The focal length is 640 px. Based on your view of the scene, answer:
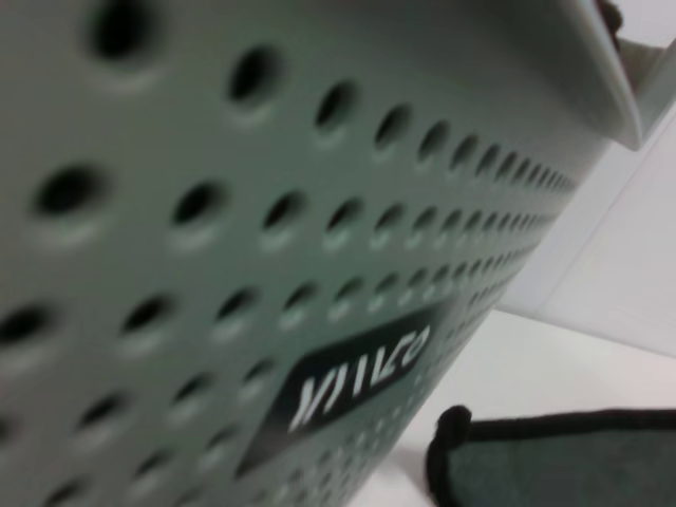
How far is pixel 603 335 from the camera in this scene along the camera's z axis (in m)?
0.72

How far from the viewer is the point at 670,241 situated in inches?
26.59

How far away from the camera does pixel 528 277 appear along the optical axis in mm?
631

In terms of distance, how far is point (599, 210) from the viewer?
2.026 feet

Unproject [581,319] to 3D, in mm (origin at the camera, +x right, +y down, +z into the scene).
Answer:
(266, 67, 689)

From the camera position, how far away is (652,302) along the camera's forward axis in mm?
715

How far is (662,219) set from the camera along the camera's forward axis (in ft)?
2.15

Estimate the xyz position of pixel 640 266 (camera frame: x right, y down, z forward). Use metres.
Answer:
(0.324, 0.011, 0.680)

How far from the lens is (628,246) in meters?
0.66

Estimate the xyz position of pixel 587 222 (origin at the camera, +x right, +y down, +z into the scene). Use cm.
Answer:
(24.6, -3.3, 62.1)

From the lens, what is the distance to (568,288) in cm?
65.8

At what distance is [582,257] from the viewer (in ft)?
2.11
